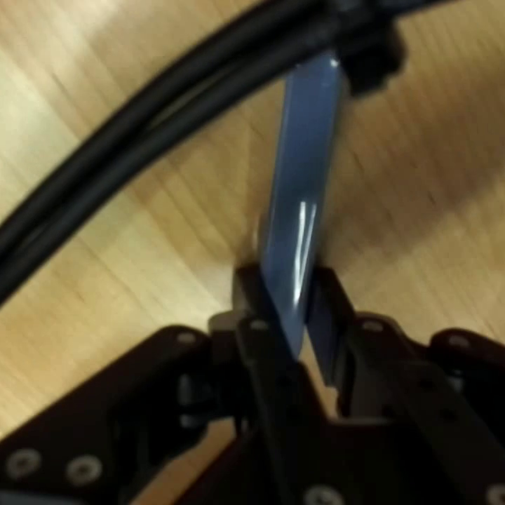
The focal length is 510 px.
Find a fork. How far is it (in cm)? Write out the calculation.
Position in the image: (305, 154)
Opposite edges: (270, 197), (322, 205)
Size in the image = √((322 - 270)² + (205 - 197)²) = 53 px
True size ≈ 1.6 cm
Depth = focal length · true size / size in the image = 510 · 1.6 / 53 = 15.4 cm
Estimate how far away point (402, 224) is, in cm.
16.7
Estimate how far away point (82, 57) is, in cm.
15.4
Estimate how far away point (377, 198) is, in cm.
16.5
